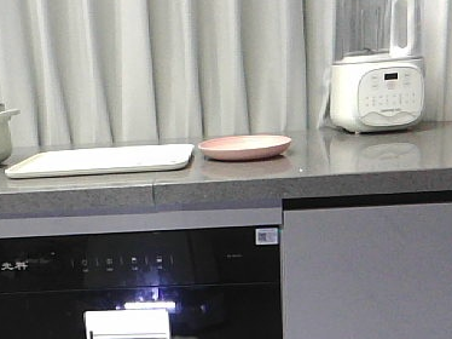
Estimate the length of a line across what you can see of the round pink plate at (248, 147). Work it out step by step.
True span ≈ 18.4 cm
Opposite edges: (202, 150), (288, 145)
Apparent span = √((288 - 202)² + (150 - 145)²) = 86 px
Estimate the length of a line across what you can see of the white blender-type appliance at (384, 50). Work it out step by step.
True span ≈ 20.3 cm
Opposite edges: (335, 50), (419, 50)
Apparent span = 419 - 335 = 84 px
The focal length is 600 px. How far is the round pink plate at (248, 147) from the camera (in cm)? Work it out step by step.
Distance from the camera = focal length · true span / apparent span = 600 · 18.4 / 86 = 128.4 cm
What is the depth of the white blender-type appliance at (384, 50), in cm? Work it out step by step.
Distance from the camera = focal length · true span / apparent span = 600 · 20.3 / 84 = 145.0 cm
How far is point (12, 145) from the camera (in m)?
1.542
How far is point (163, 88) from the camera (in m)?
1.640
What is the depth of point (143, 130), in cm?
166.4
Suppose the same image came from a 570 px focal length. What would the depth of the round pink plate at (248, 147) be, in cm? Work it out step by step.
Distance from the camera = focal length · true span / apparent span = 570 · 18.4 / 86 = 122.0 cm
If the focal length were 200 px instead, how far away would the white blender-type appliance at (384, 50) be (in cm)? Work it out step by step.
Distance from the camera = focal length · true span / apparent span = 200 · 20.3 / 84 = 48.3 cm
